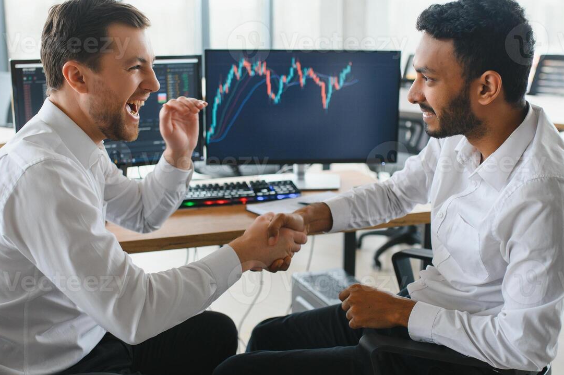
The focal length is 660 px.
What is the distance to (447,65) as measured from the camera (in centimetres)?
146

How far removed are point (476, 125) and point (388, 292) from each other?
427mm

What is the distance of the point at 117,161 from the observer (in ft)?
7.18

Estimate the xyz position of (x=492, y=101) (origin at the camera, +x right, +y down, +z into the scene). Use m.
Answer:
(0.46, -0.19, 1.44)

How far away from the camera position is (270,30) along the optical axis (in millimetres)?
7382

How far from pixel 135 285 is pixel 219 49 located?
3.65 ft

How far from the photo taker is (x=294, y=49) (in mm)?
2158

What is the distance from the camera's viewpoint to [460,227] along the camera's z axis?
151 cm

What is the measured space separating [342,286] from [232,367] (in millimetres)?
951

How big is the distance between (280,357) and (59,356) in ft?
1.56

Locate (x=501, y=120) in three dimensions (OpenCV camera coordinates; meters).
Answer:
(0.49, -0.15, 1.46)

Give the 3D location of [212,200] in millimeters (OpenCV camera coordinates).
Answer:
(-227, 42, 2149)

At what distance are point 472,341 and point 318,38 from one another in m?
6.35

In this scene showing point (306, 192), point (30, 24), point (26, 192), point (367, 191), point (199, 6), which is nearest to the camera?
point (26, 192)

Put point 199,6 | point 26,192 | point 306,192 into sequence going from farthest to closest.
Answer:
point 199,6
point 306,192
point 26,192

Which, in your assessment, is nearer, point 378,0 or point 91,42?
point 91,42

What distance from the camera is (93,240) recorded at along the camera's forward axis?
121cm

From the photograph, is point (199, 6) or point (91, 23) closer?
point (91, 23)

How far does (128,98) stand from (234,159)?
82 cm

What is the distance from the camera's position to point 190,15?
663 centimetres

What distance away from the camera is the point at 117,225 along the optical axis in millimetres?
1953

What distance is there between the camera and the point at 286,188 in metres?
2.26
